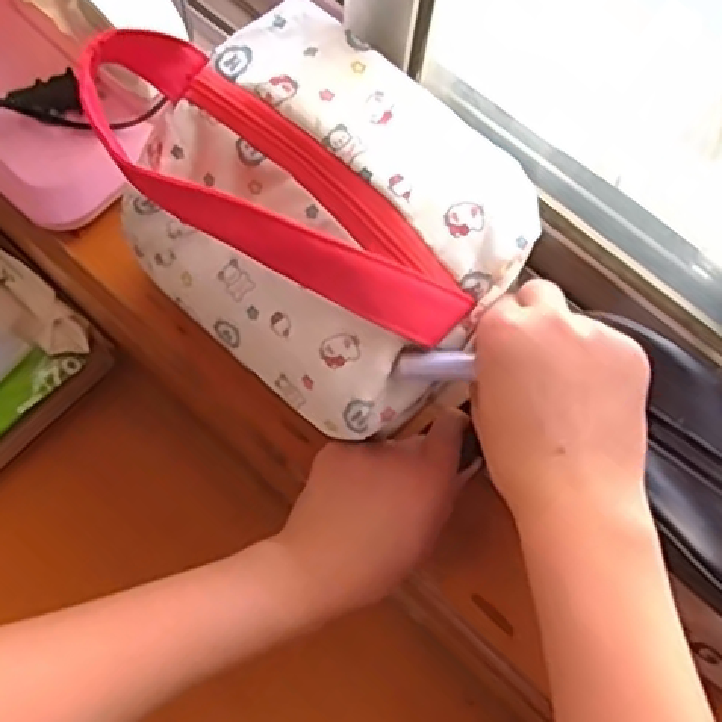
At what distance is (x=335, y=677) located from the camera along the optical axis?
597 millimetres

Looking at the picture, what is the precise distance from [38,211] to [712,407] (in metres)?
0.40

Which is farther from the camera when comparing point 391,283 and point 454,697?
point 454,697

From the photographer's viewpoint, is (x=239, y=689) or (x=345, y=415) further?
(x=239, y=689)

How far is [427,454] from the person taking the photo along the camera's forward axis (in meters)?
0.46

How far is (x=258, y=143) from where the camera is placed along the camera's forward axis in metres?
0.41

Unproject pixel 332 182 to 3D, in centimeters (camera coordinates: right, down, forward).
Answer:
(-1.4, -8.5, 40.1)

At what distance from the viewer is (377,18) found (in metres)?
0.45

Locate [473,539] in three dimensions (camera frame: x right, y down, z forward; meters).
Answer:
(0.063, 0.100, 0.488)

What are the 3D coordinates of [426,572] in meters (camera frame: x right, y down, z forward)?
(0.037, 0.121, 0.495)

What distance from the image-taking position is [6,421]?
1.934ft

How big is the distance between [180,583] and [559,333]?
0.705ft

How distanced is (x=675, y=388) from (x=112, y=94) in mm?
370

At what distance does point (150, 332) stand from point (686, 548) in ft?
1.12

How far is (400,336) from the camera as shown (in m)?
0.40

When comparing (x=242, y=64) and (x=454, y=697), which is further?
(x=454, y=697)

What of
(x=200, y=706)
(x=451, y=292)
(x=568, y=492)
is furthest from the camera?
(x=200, y=706)

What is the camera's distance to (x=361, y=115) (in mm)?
411

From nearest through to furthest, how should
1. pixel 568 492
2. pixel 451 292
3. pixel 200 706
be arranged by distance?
1. pixel 568 492
2. pixel 451 292
3. pixel 200 706

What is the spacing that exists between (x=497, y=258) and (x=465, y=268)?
1.6 cm

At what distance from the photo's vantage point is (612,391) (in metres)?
0.37

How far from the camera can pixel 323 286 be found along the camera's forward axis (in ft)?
1.31

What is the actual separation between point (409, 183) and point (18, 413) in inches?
13.69
